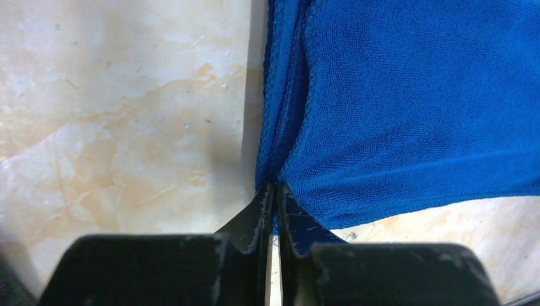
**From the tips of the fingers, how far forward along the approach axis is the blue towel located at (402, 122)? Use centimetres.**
4.2

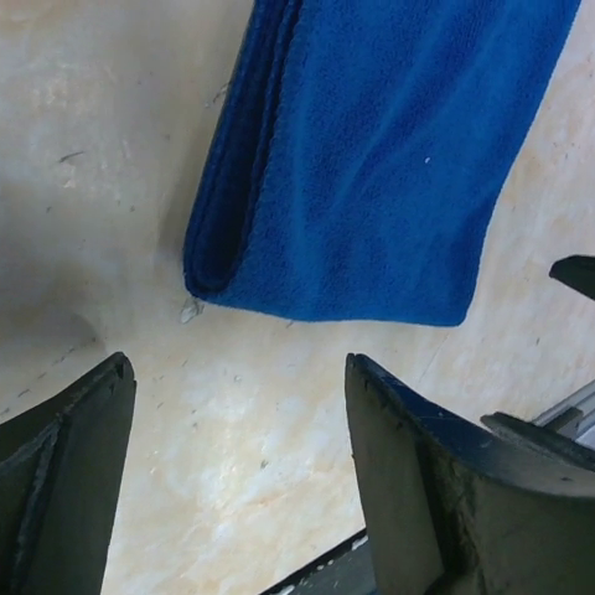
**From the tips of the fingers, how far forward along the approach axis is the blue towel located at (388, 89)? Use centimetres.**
8.1

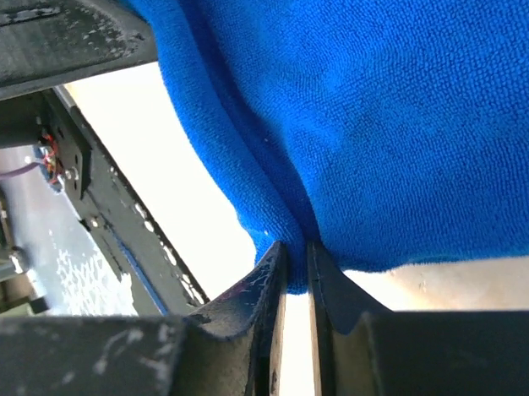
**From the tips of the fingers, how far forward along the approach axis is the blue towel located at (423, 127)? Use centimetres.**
0.7

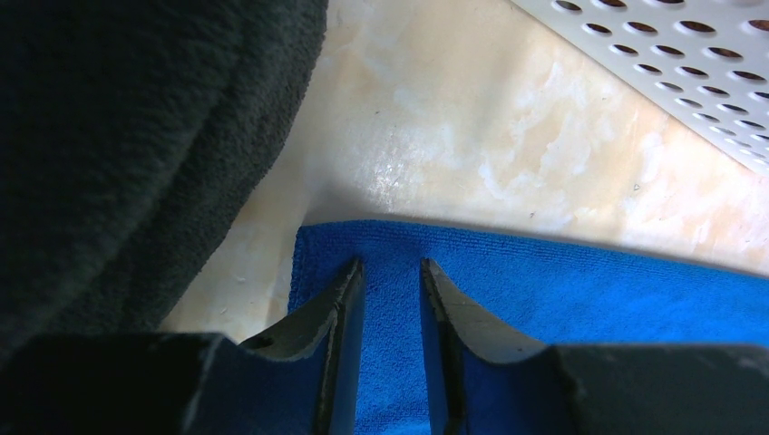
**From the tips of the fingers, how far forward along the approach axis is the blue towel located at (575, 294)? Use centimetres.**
1.6

